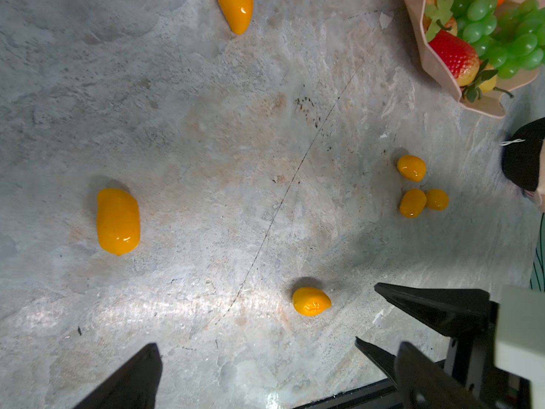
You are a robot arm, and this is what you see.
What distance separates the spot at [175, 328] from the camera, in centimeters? Approx. 19.7 cm.
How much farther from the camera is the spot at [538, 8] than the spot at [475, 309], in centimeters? Approx. 9.1 cm.
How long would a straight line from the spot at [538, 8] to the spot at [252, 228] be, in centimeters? Approx. 37.9 cm.
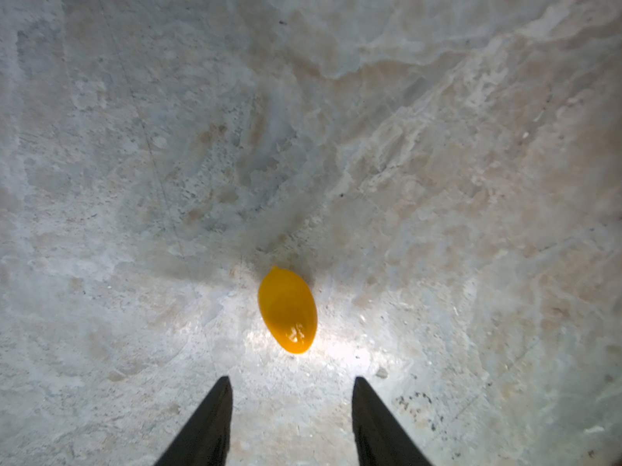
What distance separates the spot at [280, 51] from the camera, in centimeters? Approx. 10.6 cm.
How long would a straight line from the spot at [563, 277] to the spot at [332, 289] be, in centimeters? Approx. 11.5 cm.
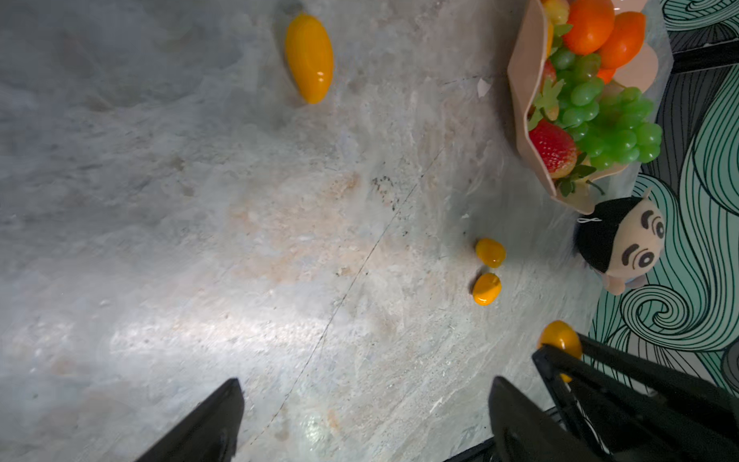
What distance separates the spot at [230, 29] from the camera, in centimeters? Approx. 13.8 cm.
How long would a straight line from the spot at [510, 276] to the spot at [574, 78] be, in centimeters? Approx. 21.0 cm.
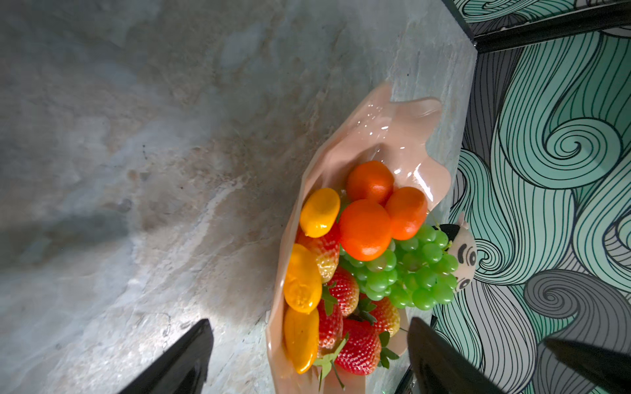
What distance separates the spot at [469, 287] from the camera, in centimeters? Approx. 63.9 cm.
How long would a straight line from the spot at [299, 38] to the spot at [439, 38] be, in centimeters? Approx. 28.6 cm.
